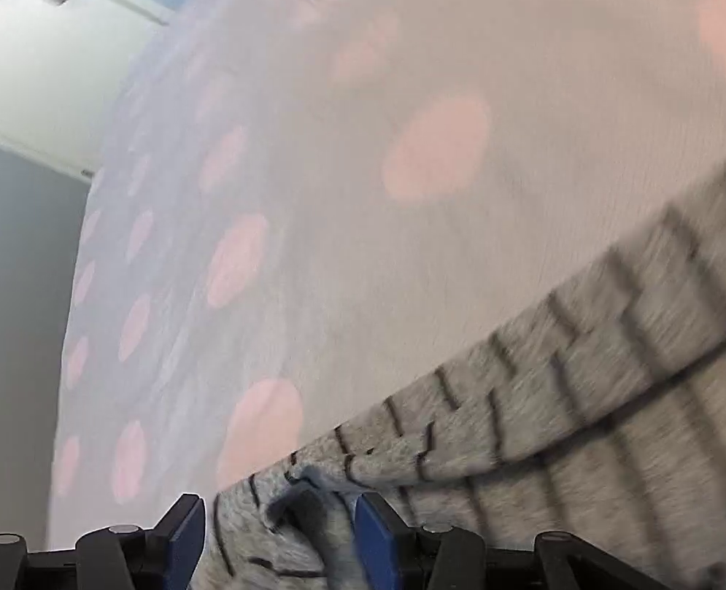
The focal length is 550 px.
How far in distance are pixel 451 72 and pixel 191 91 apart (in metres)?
0.462

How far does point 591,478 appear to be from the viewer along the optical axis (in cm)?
12.7

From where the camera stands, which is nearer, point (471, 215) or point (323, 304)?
point (471, 215)

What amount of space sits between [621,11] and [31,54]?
214.6 cm

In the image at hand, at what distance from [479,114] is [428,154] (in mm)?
31

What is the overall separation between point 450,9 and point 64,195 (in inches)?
82.28

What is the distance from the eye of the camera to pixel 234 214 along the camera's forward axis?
377 mm

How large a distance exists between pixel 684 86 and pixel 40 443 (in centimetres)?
156.4

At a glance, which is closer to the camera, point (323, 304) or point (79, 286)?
point (323, 304)

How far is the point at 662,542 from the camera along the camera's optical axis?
4.23 inches

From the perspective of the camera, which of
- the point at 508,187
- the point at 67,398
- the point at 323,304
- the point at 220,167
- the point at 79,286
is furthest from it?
the point at 79,286

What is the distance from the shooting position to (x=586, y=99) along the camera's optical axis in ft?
0.633

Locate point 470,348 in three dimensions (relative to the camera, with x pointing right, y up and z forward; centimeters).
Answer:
(3.7, -1.7, 18.2)

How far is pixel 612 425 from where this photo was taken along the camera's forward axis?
0.129m

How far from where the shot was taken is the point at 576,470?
13.1 centimetres

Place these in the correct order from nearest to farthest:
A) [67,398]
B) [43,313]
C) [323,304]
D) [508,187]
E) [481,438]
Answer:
1. [481,438]
2. [508,187]
3. [323,304]
4. [67,398]
5. [43,313]

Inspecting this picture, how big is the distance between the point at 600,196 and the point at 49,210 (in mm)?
2129

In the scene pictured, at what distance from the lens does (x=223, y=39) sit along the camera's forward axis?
0.621m

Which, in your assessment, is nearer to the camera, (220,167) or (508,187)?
(508,187)

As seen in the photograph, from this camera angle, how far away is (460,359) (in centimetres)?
18.0

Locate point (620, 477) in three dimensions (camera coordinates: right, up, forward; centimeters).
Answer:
(6.7, -4.3, 12.2)

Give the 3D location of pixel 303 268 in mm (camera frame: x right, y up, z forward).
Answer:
(-31, 14, 284)

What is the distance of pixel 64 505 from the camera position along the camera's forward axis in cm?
42.9
